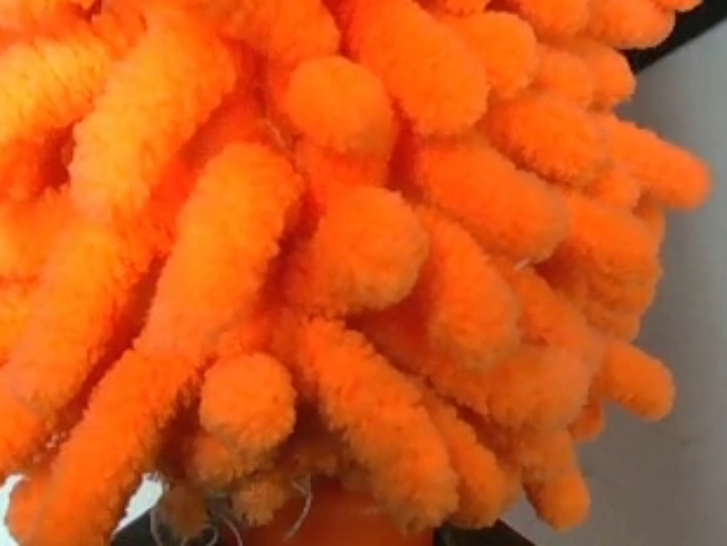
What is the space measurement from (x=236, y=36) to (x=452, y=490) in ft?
0.151

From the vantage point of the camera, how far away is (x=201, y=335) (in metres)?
0.081

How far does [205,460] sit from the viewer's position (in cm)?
8.5

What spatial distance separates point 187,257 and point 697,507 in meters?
0.268

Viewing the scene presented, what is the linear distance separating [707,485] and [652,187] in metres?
0.227

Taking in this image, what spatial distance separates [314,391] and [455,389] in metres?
0.014

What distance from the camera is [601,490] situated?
0.970 feet

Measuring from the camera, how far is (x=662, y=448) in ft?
0.992

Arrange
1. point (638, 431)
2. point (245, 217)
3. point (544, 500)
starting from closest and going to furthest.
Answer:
point (245, 217) < point (544, 500) < point (638, 431)

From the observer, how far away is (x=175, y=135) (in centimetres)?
8.0

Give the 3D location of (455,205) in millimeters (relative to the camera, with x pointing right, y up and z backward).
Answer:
(9, 6, -88)

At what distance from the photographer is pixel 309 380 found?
8.7 centimetres

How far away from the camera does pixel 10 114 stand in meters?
0.079

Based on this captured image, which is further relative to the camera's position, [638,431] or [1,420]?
[638,431]

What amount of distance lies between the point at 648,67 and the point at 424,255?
10.06 inches

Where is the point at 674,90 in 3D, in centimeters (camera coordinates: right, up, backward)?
(10.3, 6.0, -31.7)

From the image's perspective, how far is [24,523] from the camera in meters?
0.081

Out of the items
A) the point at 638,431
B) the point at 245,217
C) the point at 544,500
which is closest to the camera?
the point at 245,217

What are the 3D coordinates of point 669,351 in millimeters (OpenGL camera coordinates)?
(100, -26, -307)

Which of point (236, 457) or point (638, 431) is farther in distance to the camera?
point (638, 431)

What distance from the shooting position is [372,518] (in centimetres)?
9.7
